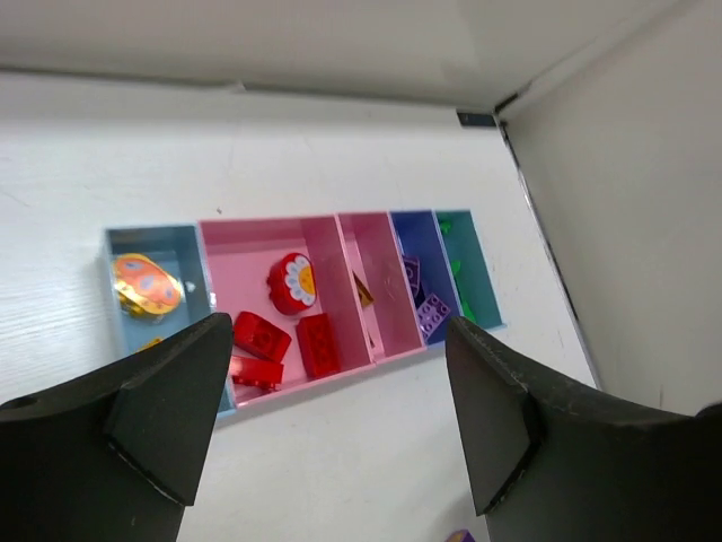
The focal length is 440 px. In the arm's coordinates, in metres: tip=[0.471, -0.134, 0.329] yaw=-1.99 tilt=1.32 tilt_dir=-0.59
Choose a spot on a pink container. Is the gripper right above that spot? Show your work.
Pink container: pixel (241, 247)
Where the gripper would land: (149, 401)
Error right in the image: about 0.066 m
Error up in the image: about 0.165 m
Image right, in the arm's axes = (cos(yaw), sin(yaw)) = (cos(-1.99), sin(-1.99)) = (-0.407, -0.913)
Image up, in the arm's axes = (-sin(yaw), cos(yaw)) = (0.913, -0.407)
Move = error right * image right + error up * image up = 0.066 * (-0.407, -0.913) + 0.165 * (0.913, -0.407) = (0.124, -0.127) m
New position = tip + move = (0.471, -0.134) + (0.124, -0.127) = (0.595, -0.261) m
Length of the move = sqrt(0.124^2 + (-0.127)^2) = 0.177 m
Lined up (within 0.02 m)? 0.177 >= 0.02, so no
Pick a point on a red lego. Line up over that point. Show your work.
Red lego: pixel (256, 335)
Where the gripper would land: (149, 401)
Error right in the image: about 0.085 m
Error up in the image: about 0.067 m
Image right, in the arm's axes = (cos(yaw), sin(yaw)) = (cos(-1.99), sin(-1.99)) = (-0.407, -0.913)
Image up, in the arm's axes = (-sin(yaw), cos(yaw)) = (0.913, -0.407)
Move = error right * image right + error up * image up = 0.085 * (-0.407, -0.913) + 0.067 * (0.913, -0.407) = (0.027, -0.105) m
New position = tip + move = (0.471, -0.134) + (0.027, -0.105) = (0.498, -0.239) m
Length of the move = sqrt(0.027^2 + (-0.105)^2) = 0.108 m
Already lined up (within 0.02 m)? 0.108 >= 0.02, so no
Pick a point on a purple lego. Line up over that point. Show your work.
Purple lego: pixel (432, 311)
Where the gripper would land: (149, 401)
Error right in the image: about 0.296 m
Error up in the image: about 0.122 m
Image right, in the arm's axes = (cos(yaw), sin(yaw)) = (cos(-1.99), sin(-1.99)) = (-0.407, -0.913)
Image up, in the arm's axes = (-sin(yaw), cos(yaw)) = (0.913, -0.407)
Move = error right * image right + error up * image up = 0.296 * (-0.407, -0.913) + 0.122 * (0.913, -0.407) = (-0.009, -0.320) m
New position = tip + move = (0.471, -0.134) + (-0.009, -0.320) = (0.462, -0.454) m
Length of the move = sqrt((-0.009)^2 + (-0.320)^2) = 0.320 m
Already lined up (within 0.02 m)? 0.320 >= 0.02, so no
